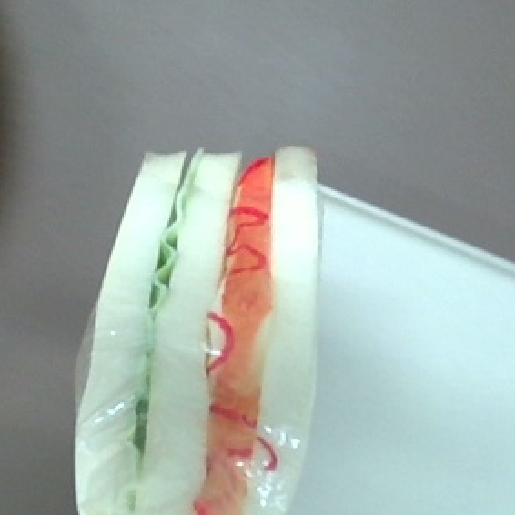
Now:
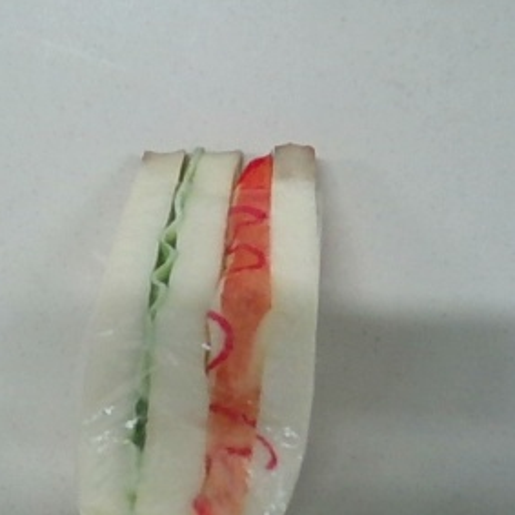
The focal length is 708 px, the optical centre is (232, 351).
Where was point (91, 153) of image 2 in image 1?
[438, 401]
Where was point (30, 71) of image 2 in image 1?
[427, 358]
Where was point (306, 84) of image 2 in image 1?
out of view
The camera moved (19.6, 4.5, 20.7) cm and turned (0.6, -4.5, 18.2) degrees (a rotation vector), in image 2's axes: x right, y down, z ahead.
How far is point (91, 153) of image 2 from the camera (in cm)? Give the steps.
In image 1: (438, 401)
Lens distortion: small
With the camera's turn undone = (438, 401) rotated by (-0.6, 4.5, -18.2) degrees = (506, 332)
Parallax in x = 506 - 91 = 415 px
Pixels from centre = 506 - 232 = 274 px
Depth = (focal length * move right - pixels from centre * move ahead) / parallax = (708 * 19.6 - 274 * 20.7) / 415 = (13876.8 - 5671.8) / 415 = 8205 / 415 = 19.8 cm
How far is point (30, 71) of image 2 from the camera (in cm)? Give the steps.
In image 1: (427, 358)
Lens distortion: small
With the camera's turn undone = (427, 358) rotated by (-0.6, 4.5, -18.2) degrees = (481, 294)
Parallax in x = 481 - 30 = 451 px
Pixels from centre = 481 - 232 = 249 px
Depth = (focal length * move right - pixels from centre * move ahead) / parallax = (708 * 19.6 - 249 * 20.7) / 451 = (13876.8 - 5154.3) / 451 = 8722.5 / 451 = 19.3 cm
